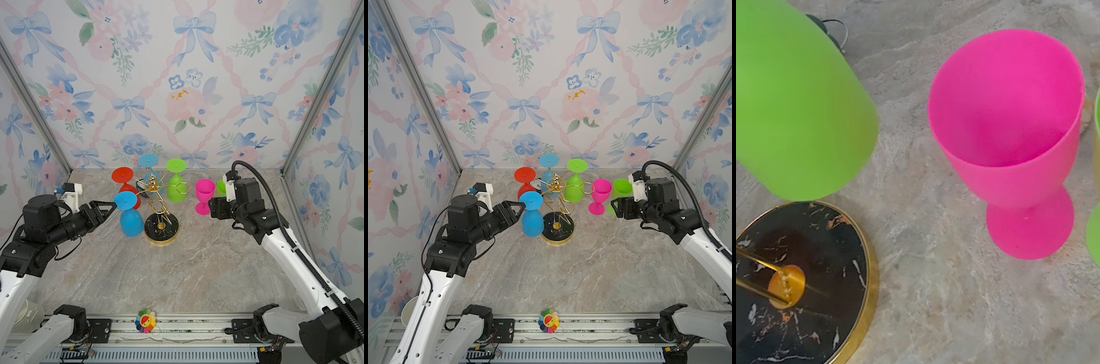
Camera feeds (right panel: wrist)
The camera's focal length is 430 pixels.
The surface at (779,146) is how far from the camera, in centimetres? Depth: 22.5 cm.
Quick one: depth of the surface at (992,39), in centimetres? About 24.2 cm from the camera.
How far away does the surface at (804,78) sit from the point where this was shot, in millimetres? Depth: 214 mm.
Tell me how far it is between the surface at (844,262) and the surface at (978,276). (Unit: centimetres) Just about 11.5 cm.
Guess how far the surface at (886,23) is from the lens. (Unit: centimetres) Somewhere near 51.5 cm.
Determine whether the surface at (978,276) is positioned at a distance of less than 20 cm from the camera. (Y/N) N.
